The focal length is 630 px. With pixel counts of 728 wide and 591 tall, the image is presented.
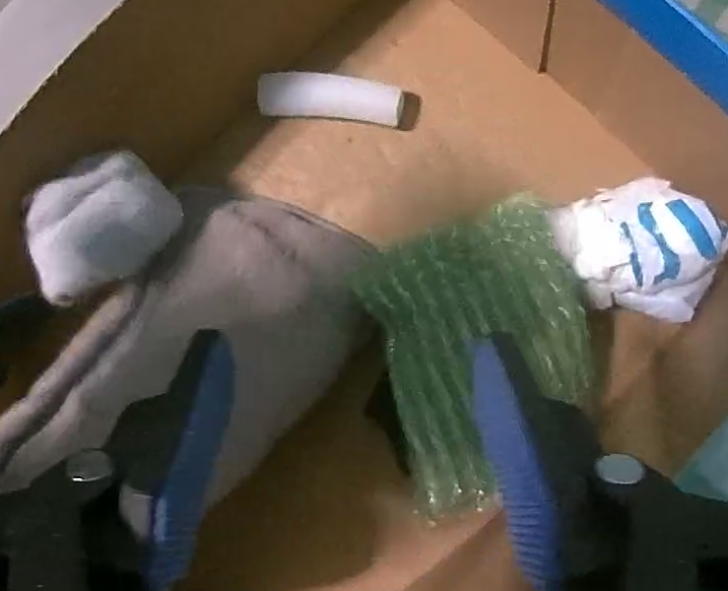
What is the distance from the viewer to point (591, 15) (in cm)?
19.2

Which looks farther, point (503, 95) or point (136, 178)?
point (503, 95)

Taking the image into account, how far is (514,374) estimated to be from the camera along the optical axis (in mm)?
107

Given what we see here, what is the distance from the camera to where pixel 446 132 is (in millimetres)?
273

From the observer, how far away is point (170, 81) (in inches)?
9.35

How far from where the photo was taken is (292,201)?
284 mm

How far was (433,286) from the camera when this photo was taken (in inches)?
8.79

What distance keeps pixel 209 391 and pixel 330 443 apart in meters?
0.17

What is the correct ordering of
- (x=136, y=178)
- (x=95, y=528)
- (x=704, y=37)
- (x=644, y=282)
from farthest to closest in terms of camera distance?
1. (x=136, y=178)
2. (x=644, y=282)
3. (x=704, y=37)
4. (x=95, y=528)

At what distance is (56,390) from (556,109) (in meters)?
0.23

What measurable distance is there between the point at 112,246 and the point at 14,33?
0.21 metres

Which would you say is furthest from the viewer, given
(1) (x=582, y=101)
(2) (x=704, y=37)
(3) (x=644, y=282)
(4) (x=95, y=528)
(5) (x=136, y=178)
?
(1) (x=582, y=101)

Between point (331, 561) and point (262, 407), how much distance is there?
0.10 metres

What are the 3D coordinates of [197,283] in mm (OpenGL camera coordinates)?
(-62, 3, -228)

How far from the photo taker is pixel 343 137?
0.924 ft

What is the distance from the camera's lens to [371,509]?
26.1 centimetres

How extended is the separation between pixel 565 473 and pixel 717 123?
15.1 centimetres

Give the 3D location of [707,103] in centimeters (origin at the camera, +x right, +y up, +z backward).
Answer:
(11.2, 5.8, -17.5)

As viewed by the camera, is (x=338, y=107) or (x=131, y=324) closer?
(x=131, y=324)

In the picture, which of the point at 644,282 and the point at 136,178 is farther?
the point at 136,178

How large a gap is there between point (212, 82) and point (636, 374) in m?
0.22

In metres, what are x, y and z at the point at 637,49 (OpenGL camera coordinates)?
(0.093, 0.080, -0.185)

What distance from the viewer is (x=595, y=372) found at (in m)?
0.25
